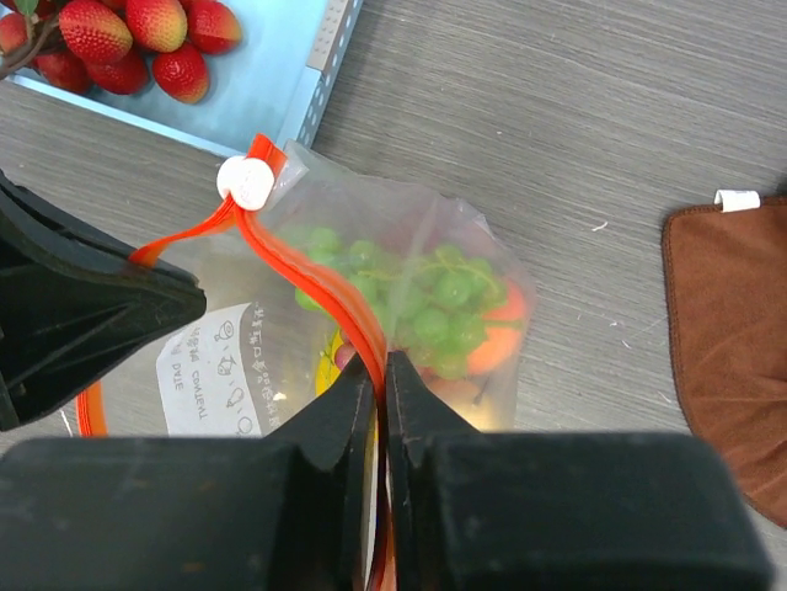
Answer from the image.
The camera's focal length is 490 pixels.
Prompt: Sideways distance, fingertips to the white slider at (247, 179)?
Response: The horizontal offset in the image from the tool tip to the white slider at (247, 179) is 1.6 inches to the left.

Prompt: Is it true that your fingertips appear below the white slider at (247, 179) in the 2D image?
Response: Yes.

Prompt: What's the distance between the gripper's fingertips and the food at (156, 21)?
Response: The food at (156, 21) sits 11.3 inches from the gripper's fingertips.

